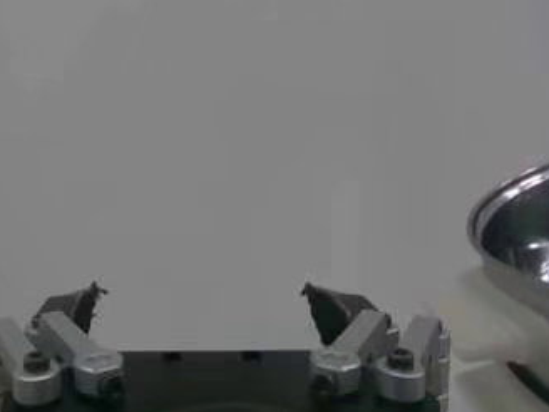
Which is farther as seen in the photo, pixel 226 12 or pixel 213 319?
pixel 213 319

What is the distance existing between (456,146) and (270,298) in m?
0.26

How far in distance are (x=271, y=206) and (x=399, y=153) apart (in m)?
0.14

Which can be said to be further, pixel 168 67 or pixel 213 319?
pixel 213 319

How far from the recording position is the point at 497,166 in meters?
0.63

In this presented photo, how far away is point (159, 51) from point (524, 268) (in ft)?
1.23

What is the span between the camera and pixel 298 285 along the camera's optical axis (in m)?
0.64

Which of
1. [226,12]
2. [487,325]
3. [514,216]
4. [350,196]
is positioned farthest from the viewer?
[350,196]

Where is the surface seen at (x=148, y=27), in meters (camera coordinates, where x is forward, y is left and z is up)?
(0.541, 0.129, 0.182)

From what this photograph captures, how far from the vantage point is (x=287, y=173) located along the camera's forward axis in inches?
23.62

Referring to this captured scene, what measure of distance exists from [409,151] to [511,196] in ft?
0.65

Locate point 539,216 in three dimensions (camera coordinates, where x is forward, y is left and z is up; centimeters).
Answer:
(43.1, -18.5, -0.7)

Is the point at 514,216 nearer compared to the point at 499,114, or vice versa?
the point at 514,216

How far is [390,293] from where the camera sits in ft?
2.15

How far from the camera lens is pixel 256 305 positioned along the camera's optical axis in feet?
2.09

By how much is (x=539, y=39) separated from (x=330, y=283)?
32.7 cm

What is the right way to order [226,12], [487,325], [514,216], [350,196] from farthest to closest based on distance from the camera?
[350,196]
[226,12]
[514,216]
[487,325]

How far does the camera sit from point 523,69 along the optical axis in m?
0.60

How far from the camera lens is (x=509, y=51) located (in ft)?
1.95

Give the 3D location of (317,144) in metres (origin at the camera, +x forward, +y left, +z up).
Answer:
(0.596, -0.042, 0.065)

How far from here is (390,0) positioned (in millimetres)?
567

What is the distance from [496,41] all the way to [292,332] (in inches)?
14.75

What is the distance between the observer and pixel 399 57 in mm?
583
